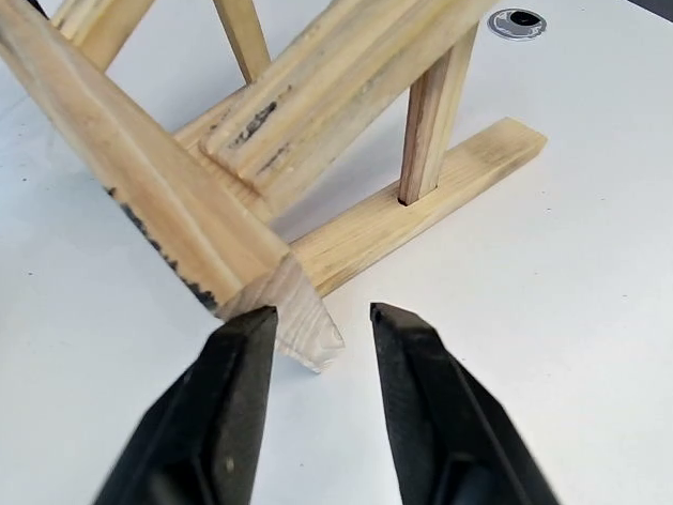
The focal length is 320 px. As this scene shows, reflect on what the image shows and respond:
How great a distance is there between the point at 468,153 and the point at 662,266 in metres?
0.137

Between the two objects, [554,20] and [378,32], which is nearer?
[378,32]

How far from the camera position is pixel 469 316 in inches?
7.40

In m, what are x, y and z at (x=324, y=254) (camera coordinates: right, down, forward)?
(-0.008, 0.001, 0.208)

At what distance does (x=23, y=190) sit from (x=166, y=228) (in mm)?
289

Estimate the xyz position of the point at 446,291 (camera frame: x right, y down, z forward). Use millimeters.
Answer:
(68, 24, 199)

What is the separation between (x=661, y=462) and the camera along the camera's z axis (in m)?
0.141

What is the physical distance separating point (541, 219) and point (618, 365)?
0.098m

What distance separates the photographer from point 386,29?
114 mm

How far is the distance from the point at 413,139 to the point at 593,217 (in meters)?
0.136

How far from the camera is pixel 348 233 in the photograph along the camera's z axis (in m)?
0.214

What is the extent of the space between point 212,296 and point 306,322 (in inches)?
2.03

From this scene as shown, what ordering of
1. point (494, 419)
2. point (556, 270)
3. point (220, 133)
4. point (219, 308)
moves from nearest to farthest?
point (494, 419) < point (219, 308) < point (220, 133) < point (556, 270)

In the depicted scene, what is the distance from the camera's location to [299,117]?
111 mm

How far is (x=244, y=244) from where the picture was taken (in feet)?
0.313

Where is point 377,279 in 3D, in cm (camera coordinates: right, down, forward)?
(2.6, 1.8, 20.9)

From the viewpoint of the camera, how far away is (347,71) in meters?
0.113

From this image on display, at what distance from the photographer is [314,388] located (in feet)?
0.556

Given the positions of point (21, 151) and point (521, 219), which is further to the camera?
point (21, 151)

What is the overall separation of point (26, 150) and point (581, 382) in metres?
0.469

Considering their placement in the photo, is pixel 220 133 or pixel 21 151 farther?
pixel 21 151

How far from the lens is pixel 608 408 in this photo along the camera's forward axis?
15.6 centimetres

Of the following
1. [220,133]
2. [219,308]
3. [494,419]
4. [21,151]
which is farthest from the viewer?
[21,151]
